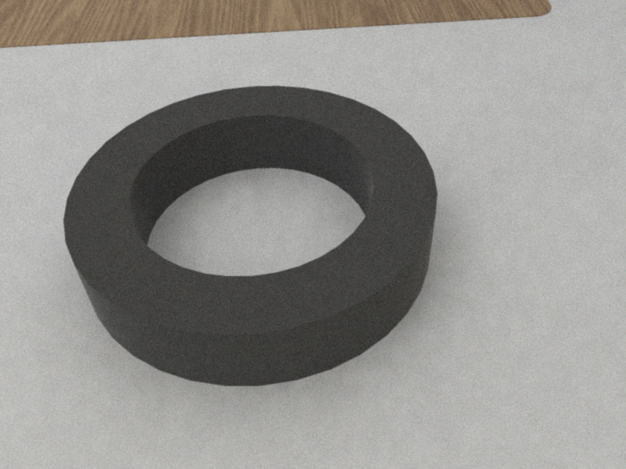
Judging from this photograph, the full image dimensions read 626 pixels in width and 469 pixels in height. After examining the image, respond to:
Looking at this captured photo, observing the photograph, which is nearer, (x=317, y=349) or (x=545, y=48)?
(x=317, y=349)

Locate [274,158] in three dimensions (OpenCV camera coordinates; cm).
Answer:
(-1.5, -2.9, 24.1)

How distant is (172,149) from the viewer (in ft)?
0.726

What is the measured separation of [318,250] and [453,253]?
1.74 inches

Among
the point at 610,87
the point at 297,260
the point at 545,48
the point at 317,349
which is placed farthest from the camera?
the point at 545,48

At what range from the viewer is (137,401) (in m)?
0.175

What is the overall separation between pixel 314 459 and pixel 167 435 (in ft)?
0.129

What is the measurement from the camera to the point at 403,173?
0.665 feet

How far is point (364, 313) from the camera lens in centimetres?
17.1

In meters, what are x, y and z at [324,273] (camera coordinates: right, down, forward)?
(0.003, 0.010, 0.174)

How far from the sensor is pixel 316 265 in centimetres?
17.6

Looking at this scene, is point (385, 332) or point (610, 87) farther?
point (610, 87)

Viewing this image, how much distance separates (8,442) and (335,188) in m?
0.131

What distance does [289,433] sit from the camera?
16.7cm

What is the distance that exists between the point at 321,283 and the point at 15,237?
0.118 meters

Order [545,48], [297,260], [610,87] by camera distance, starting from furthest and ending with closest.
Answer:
1. [545,48]
2. [610,87]
3. [297,260]

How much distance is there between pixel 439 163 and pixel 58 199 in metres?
0.142

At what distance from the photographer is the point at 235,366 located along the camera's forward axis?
171mm

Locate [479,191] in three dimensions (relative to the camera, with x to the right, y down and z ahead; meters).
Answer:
(0.060, -0.015, 0.231)

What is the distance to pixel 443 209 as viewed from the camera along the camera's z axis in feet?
0.739

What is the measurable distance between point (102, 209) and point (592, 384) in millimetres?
149

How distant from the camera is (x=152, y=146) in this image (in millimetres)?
217
